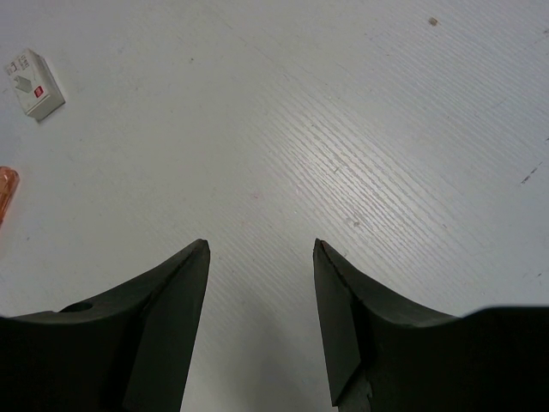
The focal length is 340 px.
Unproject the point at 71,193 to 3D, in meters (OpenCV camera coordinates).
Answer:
(-0.173, -0.015, 0.284)

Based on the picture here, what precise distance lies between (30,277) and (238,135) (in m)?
0.214

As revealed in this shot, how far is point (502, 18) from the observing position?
0.233 meters

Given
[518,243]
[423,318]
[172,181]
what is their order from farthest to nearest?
1. [172,181]
2. [518,243]
3. [423,318]

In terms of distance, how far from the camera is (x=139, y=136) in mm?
278

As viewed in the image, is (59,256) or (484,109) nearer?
(484,109)

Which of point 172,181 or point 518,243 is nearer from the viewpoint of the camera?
point 518,243

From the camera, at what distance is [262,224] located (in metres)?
0.247

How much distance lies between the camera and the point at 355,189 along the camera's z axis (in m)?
0.237

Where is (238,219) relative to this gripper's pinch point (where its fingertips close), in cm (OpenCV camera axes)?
(-2.0, -1.0, 10.2)

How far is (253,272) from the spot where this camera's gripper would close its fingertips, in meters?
0.099

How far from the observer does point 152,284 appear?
0.093 metres

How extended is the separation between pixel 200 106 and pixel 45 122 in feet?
0.492

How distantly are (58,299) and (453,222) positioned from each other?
30.7 cm

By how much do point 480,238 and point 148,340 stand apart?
0.706ft

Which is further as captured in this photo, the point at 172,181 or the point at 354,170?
the point at 172,181

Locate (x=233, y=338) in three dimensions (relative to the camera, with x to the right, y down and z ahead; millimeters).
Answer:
(-29, 91, 241)

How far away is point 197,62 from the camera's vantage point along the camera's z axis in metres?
0.276

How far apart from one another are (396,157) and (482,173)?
0.184ft

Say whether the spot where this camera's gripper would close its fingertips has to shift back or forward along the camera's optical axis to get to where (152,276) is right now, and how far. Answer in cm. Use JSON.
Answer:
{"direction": "back", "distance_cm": 5.0}

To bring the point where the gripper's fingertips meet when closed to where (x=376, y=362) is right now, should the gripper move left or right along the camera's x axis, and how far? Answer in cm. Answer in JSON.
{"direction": "right", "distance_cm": 2.5}

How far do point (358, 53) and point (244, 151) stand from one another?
0.113m

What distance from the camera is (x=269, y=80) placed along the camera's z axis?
0.857ft

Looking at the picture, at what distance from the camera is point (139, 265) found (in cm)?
26.2

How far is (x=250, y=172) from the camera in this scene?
25.4cm

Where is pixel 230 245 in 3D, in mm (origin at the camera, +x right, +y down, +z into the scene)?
(-33, 26, 250)

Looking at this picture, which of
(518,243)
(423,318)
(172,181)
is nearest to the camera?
(423,318)
